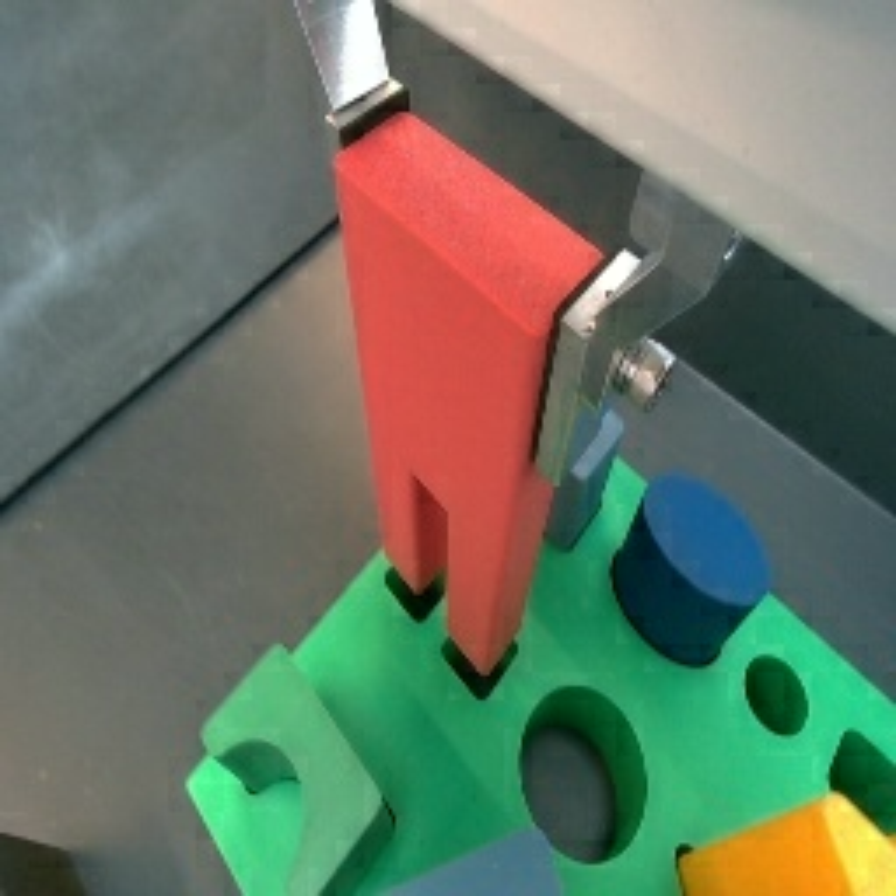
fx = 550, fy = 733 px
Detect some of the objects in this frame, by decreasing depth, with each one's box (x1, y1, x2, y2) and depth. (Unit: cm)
blue block: [546, 406, 623, 550], 23.3 cm
green board with holes: [189, 462, 896, 896], 22.8 cm
blue block: [612, 476, 770, 665], 21.2 cm
green arch block: [203, 648, 392, 896], 18.8 cm

